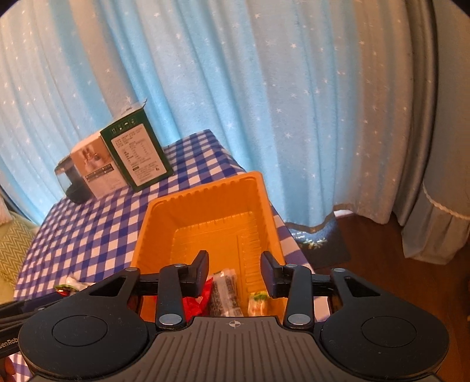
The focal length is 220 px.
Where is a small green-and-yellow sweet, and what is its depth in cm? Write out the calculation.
Position in the image: (258, 303)
Edges: (248, 302), (268, 305)
Span in pixels = √((268 - 248)² + (305 - 302)²) = 20 px
Physical span ≈ 2.4 cm
Depth = focal length × physical span / span in pixels = 220 × 2.4 / 20 = 26.4 cm
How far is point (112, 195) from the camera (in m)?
0.604
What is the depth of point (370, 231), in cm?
109.1
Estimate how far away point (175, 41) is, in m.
0.562
